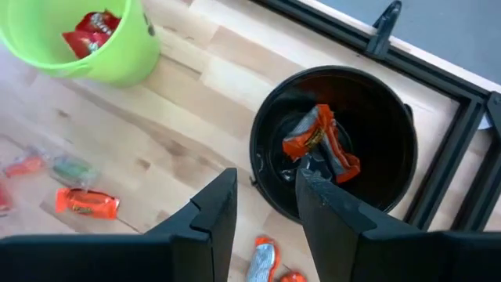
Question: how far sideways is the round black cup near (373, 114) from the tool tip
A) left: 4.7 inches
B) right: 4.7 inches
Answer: B)

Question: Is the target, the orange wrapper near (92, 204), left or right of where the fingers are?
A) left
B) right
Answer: A)

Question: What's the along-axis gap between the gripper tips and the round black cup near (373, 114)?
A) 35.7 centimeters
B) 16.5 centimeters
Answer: B)

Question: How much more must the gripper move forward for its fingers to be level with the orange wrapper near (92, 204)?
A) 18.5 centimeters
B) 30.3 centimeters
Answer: A)

